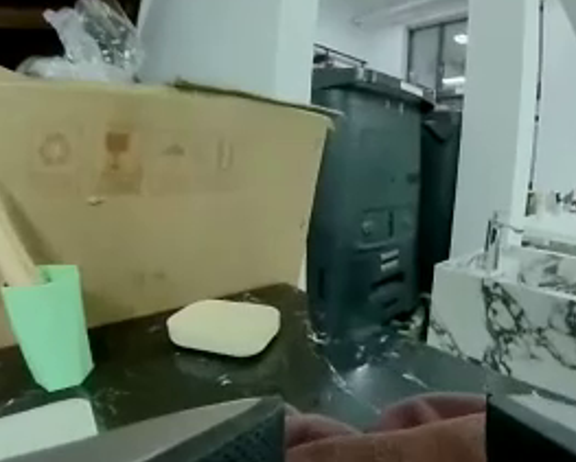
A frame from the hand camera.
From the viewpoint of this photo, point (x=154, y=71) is 148 centimeters away.
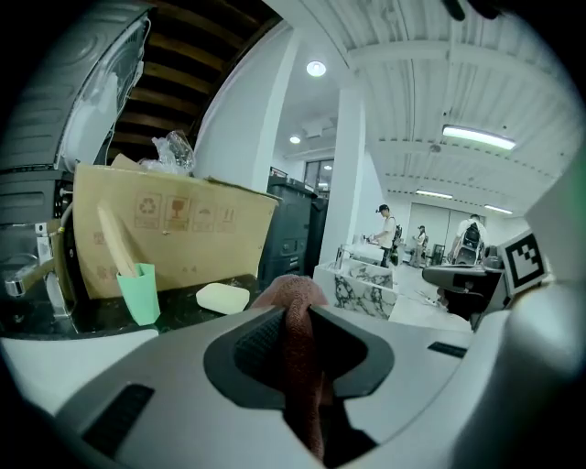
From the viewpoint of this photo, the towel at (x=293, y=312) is 10 centimeters away.
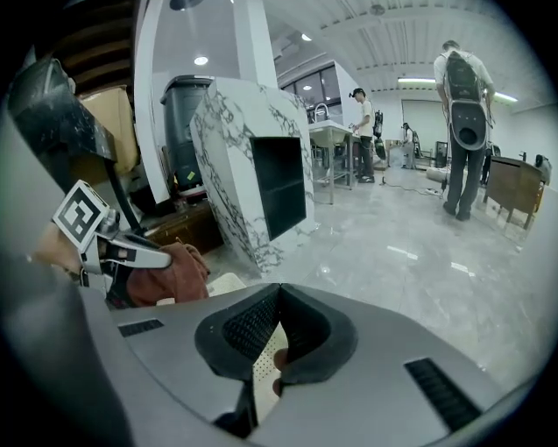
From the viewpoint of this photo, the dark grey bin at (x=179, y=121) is 68 centimeters away.
